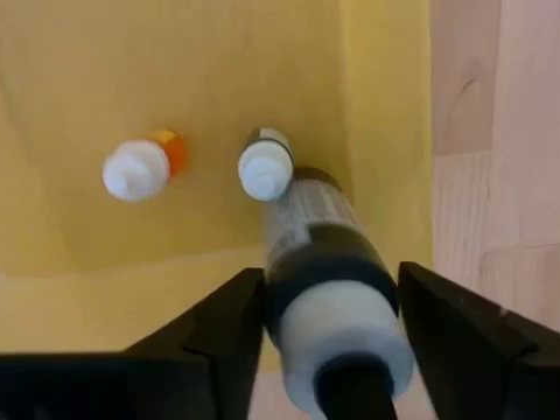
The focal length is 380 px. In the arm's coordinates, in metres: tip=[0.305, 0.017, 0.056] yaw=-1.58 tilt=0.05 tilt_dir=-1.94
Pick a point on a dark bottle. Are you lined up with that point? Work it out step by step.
Dark bottle: at (323, 252)
Where the gripper would land: (333, 276)
Error right in the image: about -0.005 m
Error up in the image: about 0.016 m
Image right, in the arm's axes = (cos(yaw), sin(yaw)) = (cos(-1.58), sin(-1.58)) = (-0.009, -1.000)
Image up, in the arm's axes = (-sin(yaw), cos(yaw)) = (1.000, -0.009)
Move = error right * image right + error up * image up = -0.005 * (-0.009, -1.000) + 0.016 * (1.000, -0.009) = (0.016, 0.005) m
Target = tip + move = (0.305, 0.017) + (0.016, 0.005) = (0.321, 0.022) m
Length of the move = sqrt(0.016^2 + 0.005^2) = 0.017 m
Lined up (within 0.02 m)? 0.017 < 0.02, so yes
